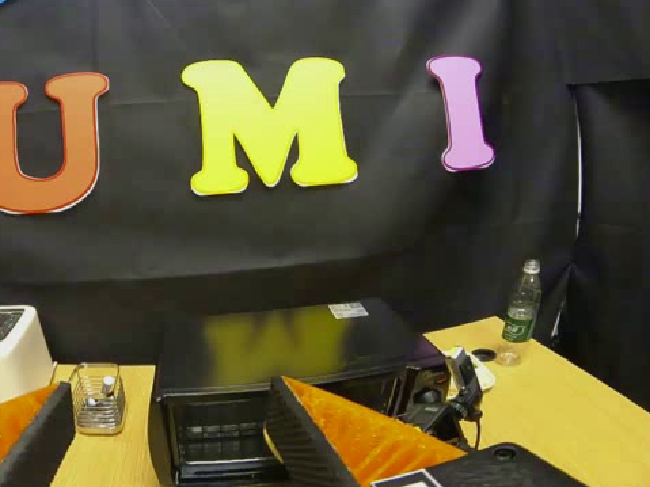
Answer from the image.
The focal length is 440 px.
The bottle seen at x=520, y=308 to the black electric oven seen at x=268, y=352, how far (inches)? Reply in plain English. The Euclidean distance from the bottle seen at x=520, y=308 to the black electric oven seen at x=268, y=352 measures 18.0 inches.
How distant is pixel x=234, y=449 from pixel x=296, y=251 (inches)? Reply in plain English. The distance separating pixel x=296, y=251 and pixel x=234, y=449 is roughly 17.9 inches.
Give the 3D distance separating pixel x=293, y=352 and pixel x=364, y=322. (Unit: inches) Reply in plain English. The straight-line distance between pixel x=293, y=352 and pixel x=364, y=322 is 4.6 inches.
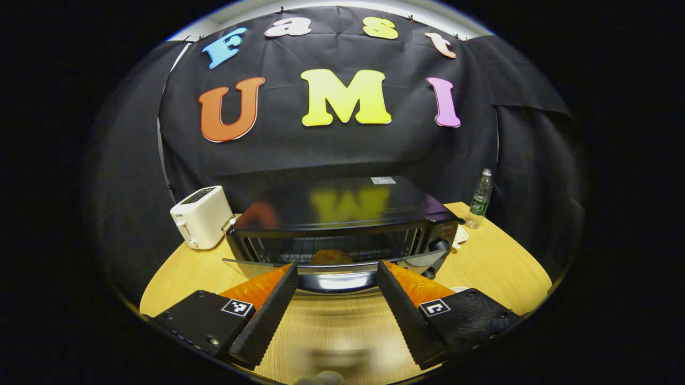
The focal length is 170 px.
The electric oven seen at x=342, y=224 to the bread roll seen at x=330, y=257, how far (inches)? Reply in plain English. The Euclidean distance from the electric oven seen at x=342, y=224 to the bread roll seen at x=330, y=257 measures 3.7 inches.
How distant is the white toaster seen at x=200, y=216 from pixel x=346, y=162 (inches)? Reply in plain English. The distance separating pixel x=346, y=162 and the white toaster seen at x=200, y=216 is roughly 19.7 inches.
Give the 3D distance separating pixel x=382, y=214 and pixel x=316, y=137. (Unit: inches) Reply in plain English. The straight-line distance between pixel x=382, y=214 and pixel x=316, y=137 is 17.3 inches.
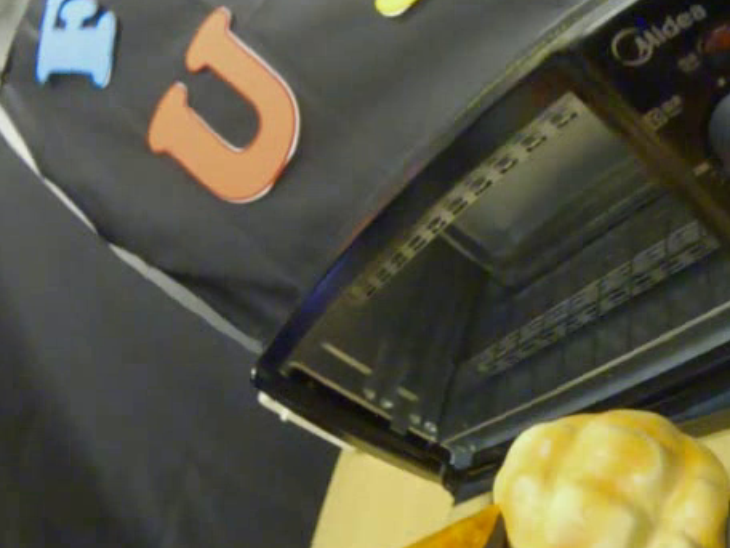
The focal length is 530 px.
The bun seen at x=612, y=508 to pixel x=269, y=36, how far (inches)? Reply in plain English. The Euclidean distance from the bun seen at x=612, y=508 to pixel x=269, y=36 measures 31.3 inches.
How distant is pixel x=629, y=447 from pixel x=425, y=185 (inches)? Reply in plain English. The distance separating pixel x=425, y=185 and pixel x=629, y=447 is roughly 5.3 inches.
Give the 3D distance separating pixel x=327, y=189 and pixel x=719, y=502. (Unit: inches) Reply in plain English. The straight-line distance between pixel x=327, y=189 and pixel x=719, y=502 is 31.2 inches.
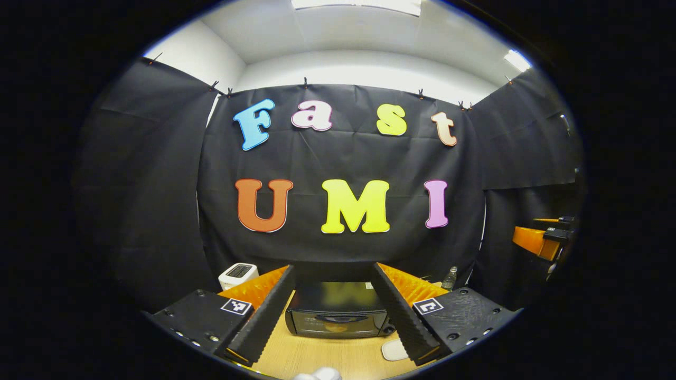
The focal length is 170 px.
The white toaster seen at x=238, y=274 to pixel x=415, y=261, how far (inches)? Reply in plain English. The Euclidean distance from the white toaster seen at x=238, y=274 to pixel x=415, y=261 measures 33.0 inches.
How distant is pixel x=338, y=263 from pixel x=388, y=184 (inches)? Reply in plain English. The distance separating pixel x=388, y=184 and pixel x=338, y=263 is roughly 19.4 inches.
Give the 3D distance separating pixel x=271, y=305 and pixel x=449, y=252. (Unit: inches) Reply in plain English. The straight-line distance between pixel x=271, y=305 and pixel x=449, y=252 is 40.4 inches.
